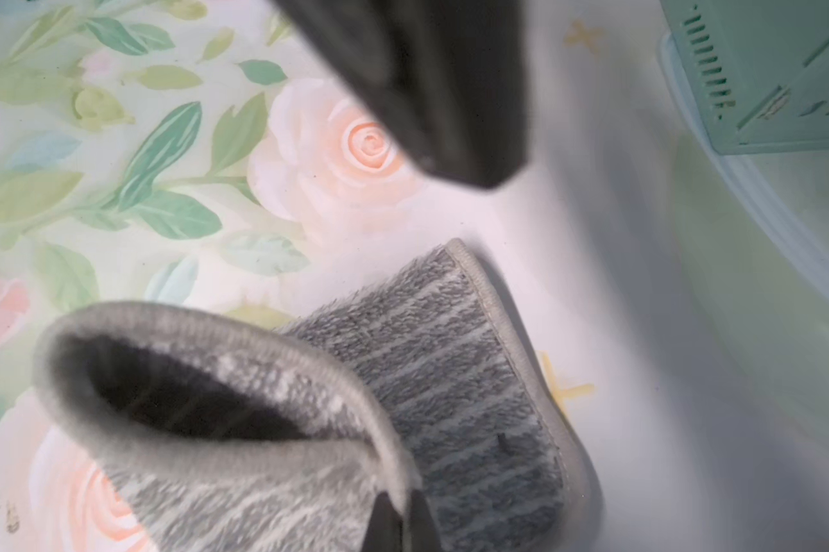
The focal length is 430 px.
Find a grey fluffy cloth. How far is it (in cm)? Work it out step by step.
Pixel: (424, 403)
Endpoints: (114, 484), (554, 406)
Size in pixels = sqrt((554 - 114)**2 + (484 - 406)**2) = 447 px
True size ~ 16.9 cm
Distance from the camera = focal length * true size / size in pixels = 430 * 16.9 / 447 = 16.3 cm
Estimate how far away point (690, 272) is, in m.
0.19
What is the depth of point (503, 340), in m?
0.18
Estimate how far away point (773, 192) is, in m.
0.20
